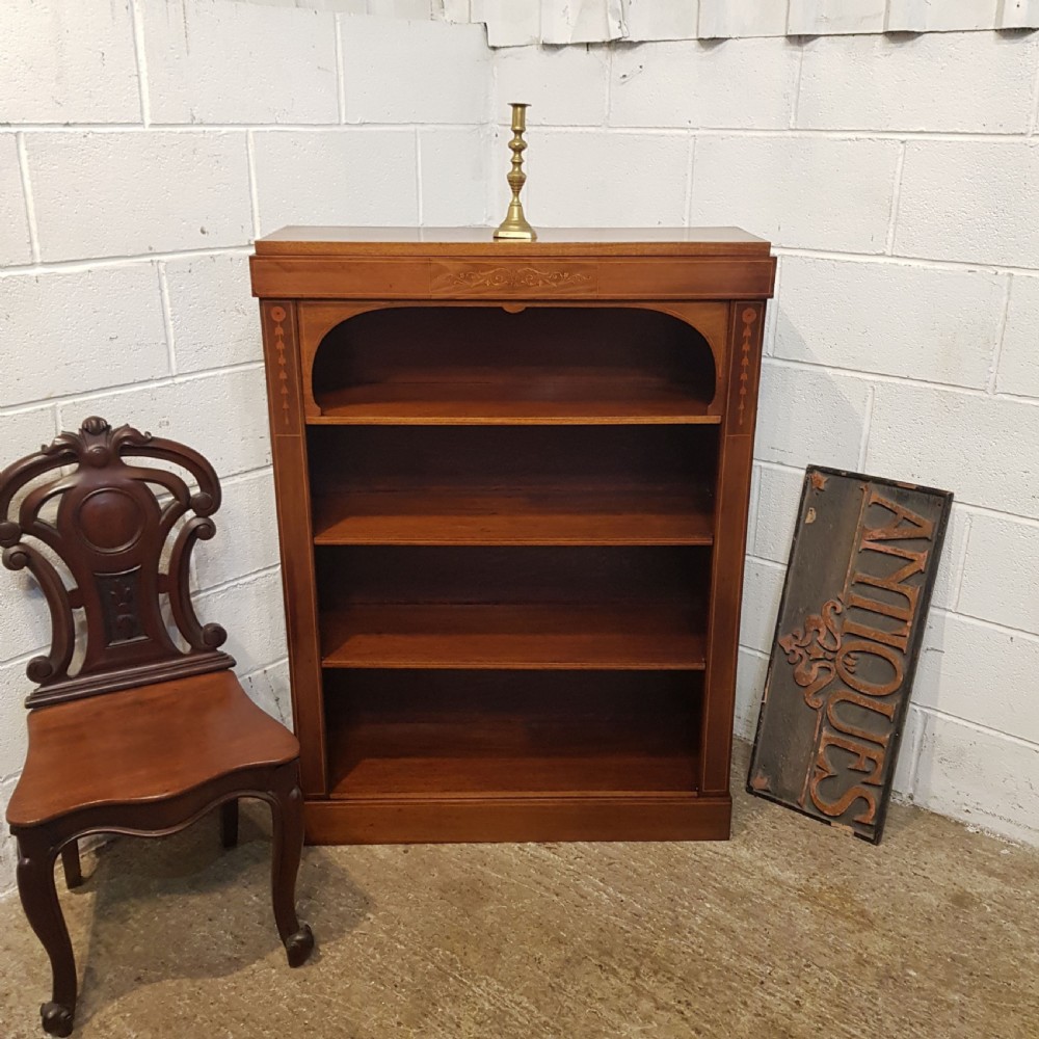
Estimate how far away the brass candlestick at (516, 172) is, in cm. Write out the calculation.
Opposite edges: (515, 102), (514, 241)
Actual size ≈ 24.4 cm
Size in the image = √((515 − 514)² + (241 − 102)²) = 139 px
Focal length ≈ 1040 px
Depth = focal length × actual size / size in the image = 1040 × 24.4 / 139 = 182.6 cm
